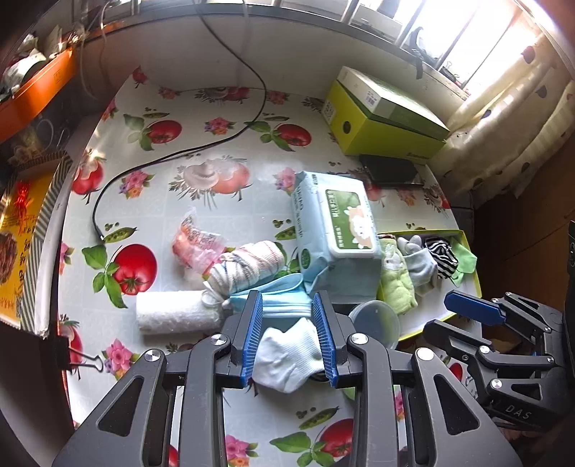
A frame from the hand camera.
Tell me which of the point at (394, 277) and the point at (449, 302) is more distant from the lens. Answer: The farther one is the point at (394, 277).
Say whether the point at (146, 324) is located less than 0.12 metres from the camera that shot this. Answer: no
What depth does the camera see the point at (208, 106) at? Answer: Depth: 0.374 metres.
